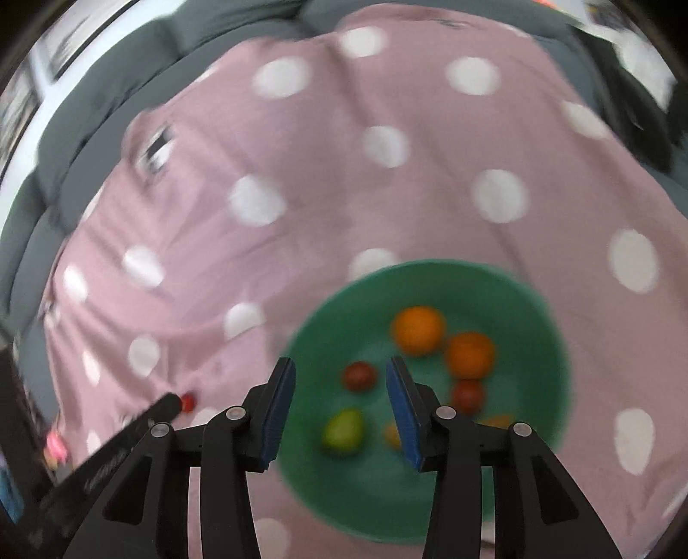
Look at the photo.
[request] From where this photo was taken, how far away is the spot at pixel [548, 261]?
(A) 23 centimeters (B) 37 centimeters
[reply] A
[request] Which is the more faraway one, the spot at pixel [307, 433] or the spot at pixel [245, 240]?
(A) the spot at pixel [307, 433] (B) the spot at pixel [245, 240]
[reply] B
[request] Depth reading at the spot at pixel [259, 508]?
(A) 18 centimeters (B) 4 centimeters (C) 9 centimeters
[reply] A
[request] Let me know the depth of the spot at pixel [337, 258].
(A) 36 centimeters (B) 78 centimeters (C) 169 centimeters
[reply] A
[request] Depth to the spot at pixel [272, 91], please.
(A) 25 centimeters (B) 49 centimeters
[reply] A
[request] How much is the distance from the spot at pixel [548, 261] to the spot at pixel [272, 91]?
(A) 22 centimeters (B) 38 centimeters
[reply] B
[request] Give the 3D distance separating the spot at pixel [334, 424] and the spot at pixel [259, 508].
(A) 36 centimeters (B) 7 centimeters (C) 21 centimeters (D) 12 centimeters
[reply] D
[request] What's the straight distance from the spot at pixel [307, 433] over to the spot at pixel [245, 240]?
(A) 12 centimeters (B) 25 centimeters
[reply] B
